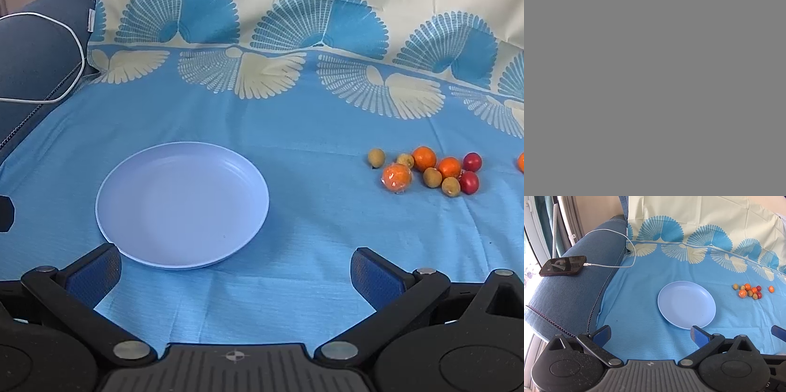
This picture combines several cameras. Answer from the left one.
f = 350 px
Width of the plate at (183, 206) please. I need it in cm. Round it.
19
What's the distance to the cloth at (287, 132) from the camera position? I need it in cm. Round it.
51
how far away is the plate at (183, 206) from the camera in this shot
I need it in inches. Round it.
16
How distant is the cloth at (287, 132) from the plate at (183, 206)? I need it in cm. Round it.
20
